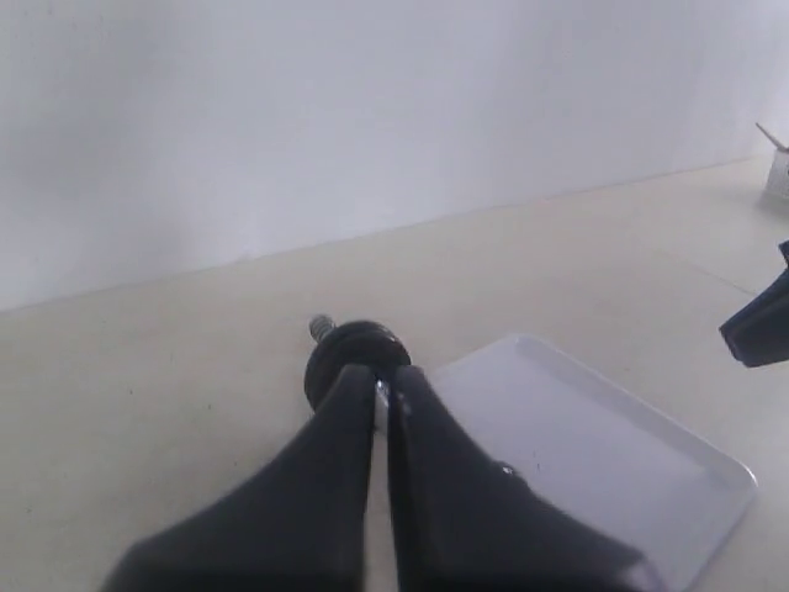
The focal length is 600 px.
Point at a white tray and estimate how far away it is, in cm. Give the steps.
Location: (589, 447)
Edge pixels: (470, 355), (724, 540)
Apparent span = sqrt((724 - 470)**2 + (540 - 355)**2) = 314 px
Actual span ~ 24.6 cm
Depth = focal length * actual span / apparent span = 600 * 24.6 / 314 = 47.0 cm
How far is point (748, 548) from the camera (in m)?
0.413
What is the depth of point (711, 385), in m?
0.564
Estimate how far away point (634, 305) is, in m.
0.680
